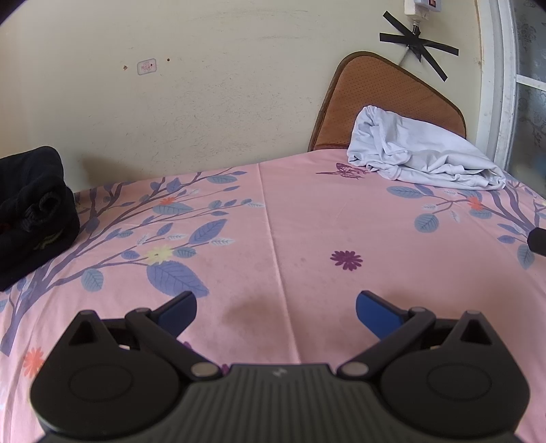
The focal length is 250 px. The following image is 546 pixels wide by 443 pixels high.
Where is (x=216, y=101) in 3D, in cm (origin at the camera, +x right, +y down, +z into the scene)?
(-10.0, -21.3, 36.1)

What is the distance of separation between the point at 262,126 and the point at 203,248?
0.863 feet

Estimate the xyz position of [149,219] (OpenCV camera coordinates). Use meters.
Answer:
(-0.162, -0.018, 0.288)

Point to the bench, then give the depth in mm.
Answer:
[307,222], 251 mm

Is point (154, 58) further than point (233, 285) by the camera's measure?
Yes

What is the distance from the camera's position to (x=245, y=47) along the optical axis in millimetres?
320

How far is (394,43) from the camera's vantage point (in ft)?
1.121

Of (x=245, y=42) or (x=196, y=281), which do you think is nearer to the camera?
(x=196, y=281)

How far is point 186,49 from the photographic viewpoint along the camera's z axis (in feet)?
0.989

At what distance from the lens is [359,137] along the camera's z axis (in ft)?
1.272

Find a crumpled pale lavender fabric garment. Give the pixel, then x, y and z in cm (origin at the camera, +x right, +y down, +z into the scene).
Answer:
(419, 153), at (19.5, -11.2, 30.3)

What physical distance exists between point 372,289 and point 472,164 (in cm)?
27.2

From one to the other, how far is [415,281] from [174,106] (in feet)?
1.332

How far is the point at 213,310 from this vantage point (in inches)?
6.56

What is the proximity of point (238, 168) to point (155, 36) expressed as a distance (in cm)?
27.6

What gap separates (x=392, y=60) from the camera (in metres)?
0.362

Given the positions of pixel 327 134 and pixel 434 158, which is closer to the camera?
pixel 434 158

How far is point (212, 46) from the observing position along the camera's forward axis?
0.308 meters

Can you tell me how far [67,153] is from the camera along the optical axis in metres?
0.333
